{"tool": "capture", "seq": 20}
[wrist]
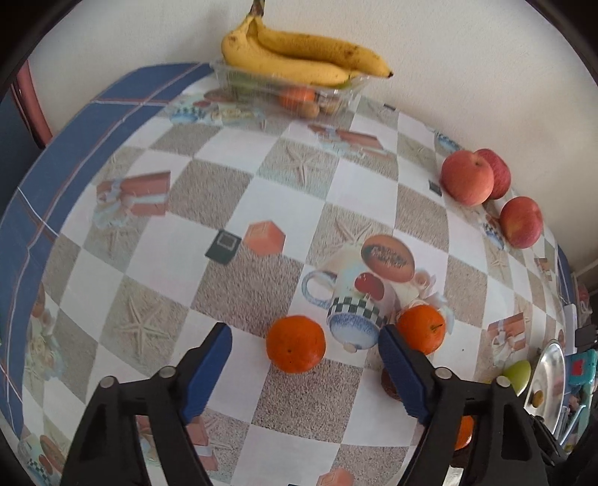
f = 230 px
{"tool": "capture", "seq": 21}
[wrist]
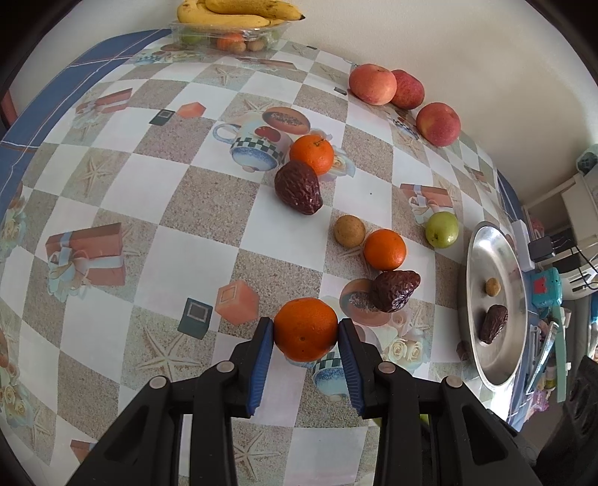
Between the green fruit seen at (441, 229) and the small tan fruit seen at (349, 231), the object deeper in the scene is the green fruit.
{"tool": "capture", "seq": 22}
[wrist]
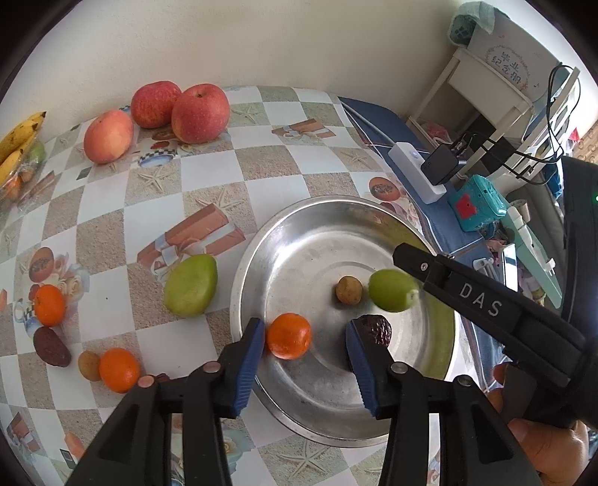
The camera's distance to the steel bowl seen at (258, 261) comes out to 18 cm.
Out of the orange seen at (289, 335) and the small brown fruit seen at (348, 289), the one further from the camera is the small brown fruit.
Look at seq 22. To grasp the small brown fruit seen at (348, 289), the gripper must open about 3 cm.
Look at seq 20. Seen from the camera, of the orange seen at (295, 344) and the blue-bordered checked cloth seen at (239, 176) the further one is the blue-bordered checked cloth.
